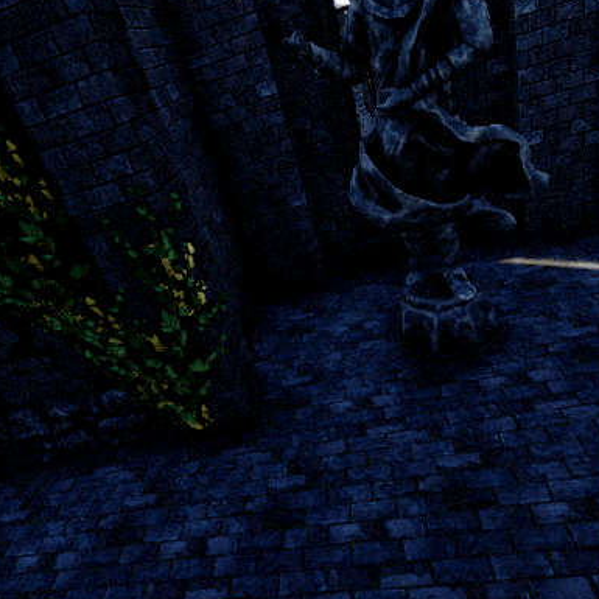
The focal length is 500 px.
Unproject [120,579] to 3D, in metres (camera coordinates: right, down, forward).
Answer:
(-1.50, 2.35, 3.99)

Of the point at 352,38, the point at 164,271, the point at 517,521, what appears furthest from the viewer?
the point at 352,38

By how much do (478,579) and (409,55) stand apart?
3897 mm

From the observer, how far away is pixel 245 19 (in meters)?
6.05

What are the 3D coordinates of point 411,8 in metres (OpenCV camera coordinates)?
(0.87, -2.30, 4.11)

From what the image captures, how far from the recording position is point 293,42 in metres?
4.24

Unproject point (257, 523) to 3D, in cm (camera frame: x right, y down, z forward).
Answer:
(-37, 191, 415)

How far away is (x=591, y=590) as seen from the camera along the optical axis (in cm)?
313

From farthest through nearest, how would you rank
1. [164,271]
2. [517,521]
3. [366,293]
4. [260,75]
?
1. [366,293]
2. [260,75]
3. [164,271]
4. [517,521]

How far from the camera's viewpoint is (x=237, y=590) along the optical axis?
3.66 m

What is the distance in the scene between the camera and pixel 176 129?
5650mm

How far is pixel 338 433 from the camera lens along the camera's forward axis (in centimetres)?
487

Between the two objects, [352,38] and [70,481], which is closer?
[352,38]

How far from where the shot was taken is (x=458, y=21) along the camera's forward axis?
4105 mm

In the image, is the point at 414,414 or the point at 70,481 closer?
the point at 414,414

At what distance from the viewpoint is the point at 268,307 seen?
25.1ft

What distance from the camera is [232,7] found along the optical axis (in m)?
5.99

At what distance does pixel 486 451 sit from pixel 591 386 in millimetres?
1207

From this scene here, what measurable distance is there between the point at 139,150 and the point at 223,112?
299 cm

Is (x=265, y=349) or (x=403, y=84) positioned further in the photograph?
(x=265, y=349)

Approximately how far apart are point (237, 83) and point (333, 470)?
4.82m

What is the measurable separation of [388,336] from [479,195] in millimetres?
2632

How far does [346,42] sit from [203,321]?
2870mm
